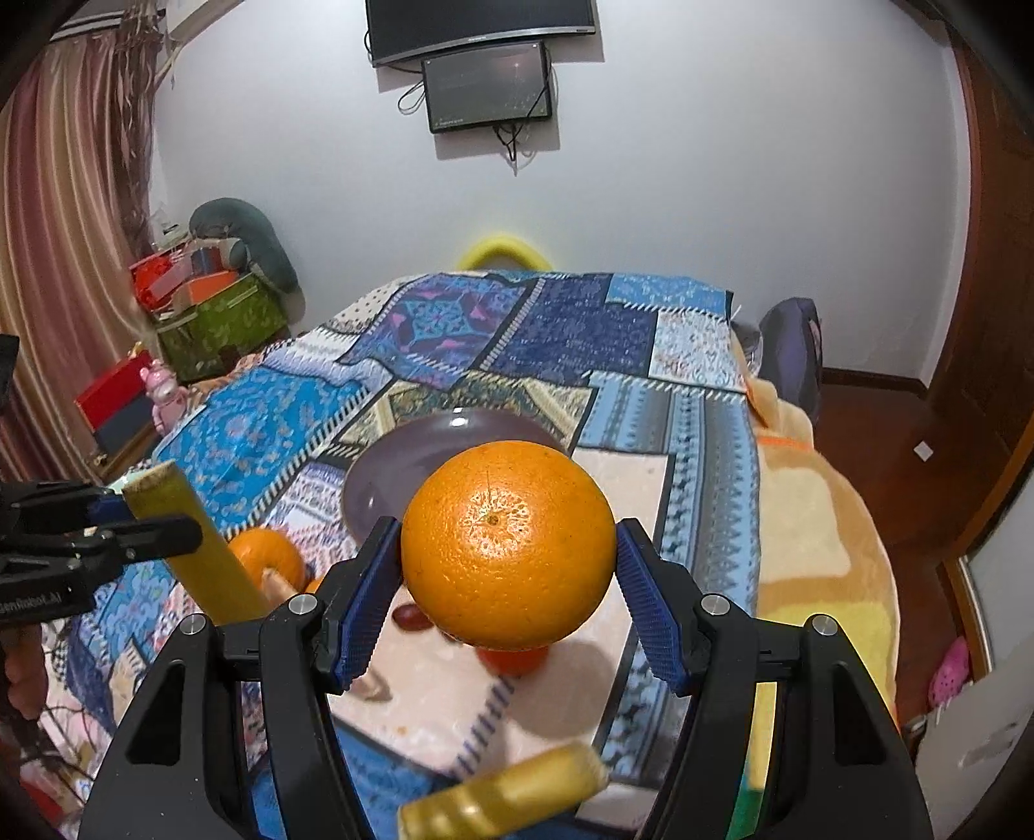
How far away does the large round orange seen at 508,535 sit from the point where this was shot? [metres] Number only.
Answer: 0.095
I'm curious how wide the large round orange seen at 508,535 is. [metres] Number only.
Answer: 0.058
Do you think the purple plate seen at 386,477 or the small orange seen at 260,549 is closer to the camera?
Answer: small orange
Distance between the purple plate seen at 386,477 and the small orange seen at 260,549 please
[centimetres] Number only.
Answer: 13.5
